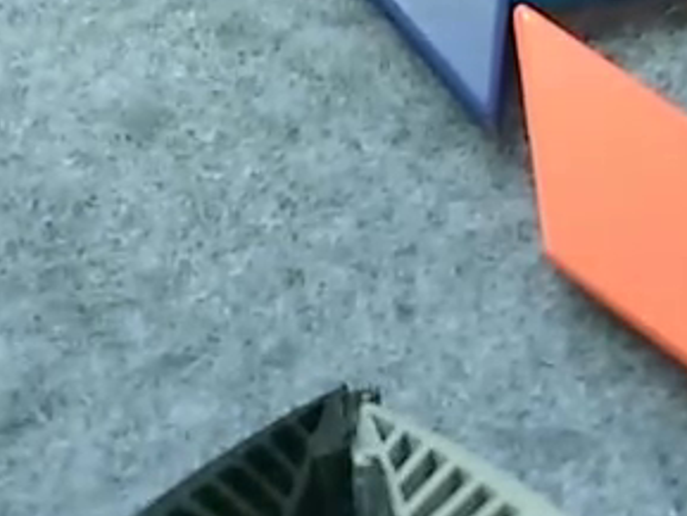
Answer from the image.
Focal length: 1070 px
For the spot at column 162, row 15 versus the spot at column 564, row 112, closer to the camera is the spot at column 564, row 112.
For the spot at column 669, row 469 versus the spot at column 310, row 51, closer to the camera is the spot at column 669, row 469.
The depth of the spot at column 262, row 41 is 0.16 metres.
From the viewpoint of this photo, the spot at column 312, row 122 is 0.16 metres away.
